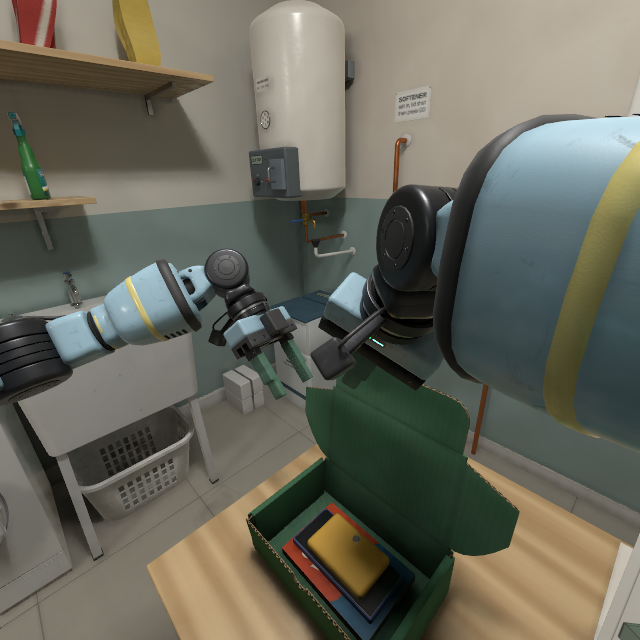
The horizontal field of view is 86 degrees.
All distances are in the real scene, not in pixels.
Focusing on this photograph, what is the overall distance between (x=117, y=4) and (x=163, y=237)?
2.899 ft

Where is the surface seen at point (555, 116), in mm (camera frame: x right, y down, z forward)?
(88, -76, 128)

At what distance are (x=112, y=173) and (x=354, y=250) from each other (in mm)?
1256

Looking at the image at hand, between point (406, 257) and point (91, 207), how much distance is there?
1712mm

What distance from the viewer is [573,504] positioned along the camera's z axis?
1.48 metres

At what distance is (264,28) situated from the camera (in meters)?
1.43

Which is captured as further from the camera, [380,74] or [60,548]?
[380,74]

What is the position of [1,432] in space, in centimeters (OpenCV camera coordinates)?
(-96.0, 33.9, 102.8)

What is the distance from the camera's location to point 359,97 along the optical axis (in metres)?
1.71

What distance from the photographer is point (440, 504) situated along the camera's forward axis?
0.41 meters

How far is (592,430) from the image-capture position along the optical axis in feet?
0.35

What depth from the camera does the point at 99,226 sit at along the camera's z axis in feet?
5.00

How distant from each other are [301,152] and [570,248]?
5.478 feet

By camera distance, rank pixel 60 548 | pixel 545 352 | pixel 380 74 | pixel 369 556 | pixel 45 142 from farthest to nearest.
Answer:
pixel 380 74 > pixel 45 142 > pixel 60 548 > pixel 369 556 > pixel 545 352

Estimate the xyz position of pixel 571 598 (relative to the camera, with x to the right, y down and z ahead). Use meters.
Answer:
(0.310, 0.344, 0.421)

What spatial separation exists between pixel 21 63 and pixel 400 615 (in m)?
1.67

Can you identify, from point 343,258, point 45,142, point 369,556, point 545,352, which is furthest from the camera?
point 343,258

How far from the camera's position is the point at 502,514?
35.2 centimetres

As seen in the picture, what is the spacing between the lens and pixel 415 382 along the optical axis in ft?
1.02

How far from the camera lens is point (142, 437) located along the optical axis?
1.92 meters

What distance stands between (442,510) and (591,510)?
156.2cm

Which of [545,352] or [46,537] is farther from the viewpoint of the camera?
[46,537]

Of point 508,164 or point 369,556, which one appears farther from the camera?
point 369,556
